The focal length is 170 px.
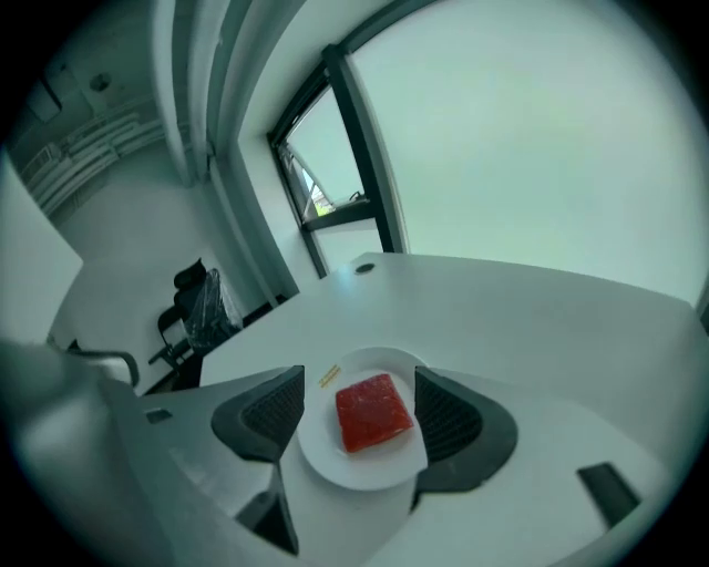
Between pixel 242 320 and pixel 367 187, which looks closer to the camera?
pixel 367 187

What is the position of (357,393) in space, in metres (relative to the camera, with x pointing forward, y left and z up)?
(0.151, -0.003, -0.113)

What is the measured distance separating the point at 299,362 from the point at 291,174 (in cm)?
151.0

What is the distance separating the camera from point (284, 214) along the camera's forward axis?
1.294m

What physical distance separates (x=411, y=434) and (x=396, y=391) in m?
0.043

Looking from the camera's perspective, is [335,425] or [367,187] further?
[367,187]

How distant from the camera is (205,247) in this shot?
1601 mm

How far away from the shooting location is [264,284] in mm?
1822

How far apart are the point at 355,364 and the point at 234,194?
216.3 centimetres

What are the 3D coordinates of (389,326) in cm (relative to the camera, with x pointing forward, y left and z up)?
(23.8, -5.1, -6.4)

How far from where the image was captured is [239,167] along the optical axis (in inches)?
44.35

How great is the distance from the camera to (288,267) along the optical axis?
140.3 cm

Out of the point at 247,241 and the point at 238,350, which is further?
the point at 247,241

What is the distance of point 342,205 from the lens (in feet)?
4.527

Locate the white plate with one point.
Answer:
[357,473]

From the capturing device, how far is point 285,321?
34.2 cm

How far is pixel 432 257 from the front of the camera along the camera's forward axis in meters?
0.385

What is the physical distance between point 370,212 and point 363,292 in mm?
588
